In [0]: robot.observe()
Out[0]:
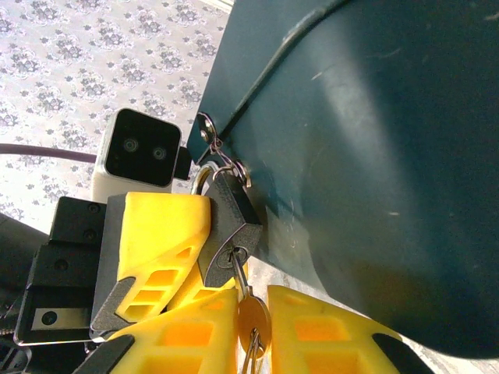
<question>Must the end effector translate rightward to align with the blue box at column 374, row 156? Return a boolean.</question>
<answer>true</answer>
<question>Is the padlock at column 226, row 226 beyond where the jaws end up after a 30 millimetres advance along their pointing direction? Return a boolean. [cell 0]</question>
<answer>false</answer>
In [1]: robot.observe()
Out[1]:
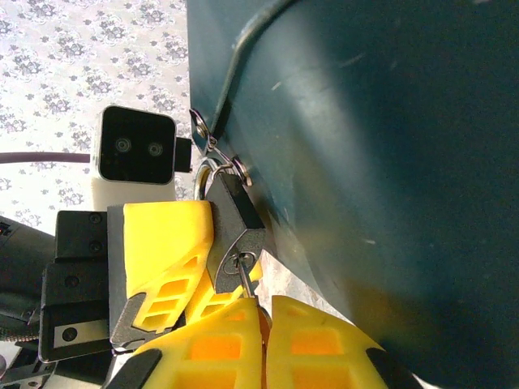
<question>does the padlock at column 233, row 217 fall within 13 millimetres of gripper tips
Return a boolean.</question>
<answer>false</answer>
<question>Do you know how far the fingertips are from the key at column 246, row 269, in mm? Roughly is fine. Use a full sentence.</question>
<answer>The distance separating the key at column 246, row 269 from the fingertips is 17 millimetres.</answer>
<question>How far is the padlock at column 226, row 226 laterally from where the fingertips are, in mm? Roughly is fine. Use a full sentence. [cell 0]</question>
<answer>Measured left/right from the fingertips, the padlock at column 226, row 226 sits 9 millimetres left.</answer>
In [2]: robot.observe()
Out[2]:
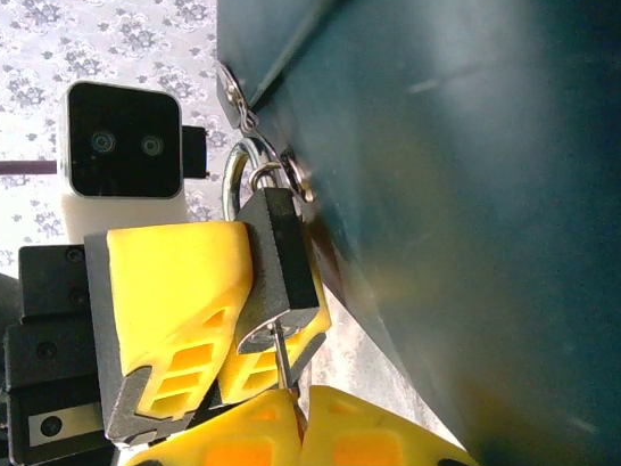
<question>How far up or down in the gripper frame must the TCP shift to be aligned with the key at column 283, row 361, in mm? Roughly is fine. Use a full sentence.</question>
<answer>Relative to where the jaws point in the wrist view, the key at column 283, row 361 is 4 millimetres up.</answer>
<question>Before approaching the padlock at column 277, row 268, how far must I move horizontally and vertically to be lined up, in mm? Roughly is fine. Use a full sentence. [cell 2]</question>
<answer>The planar move that aligns the end effector with the padlock at column 277, row 268 is 4 millimetres left and 30 millimetres up.</answer>
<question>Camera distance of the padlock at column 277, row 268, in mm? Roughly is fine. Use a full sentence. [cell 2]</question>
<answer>The picture puts the padlock at column 277, row 268 at a depth of 88 millimetres.</answer>
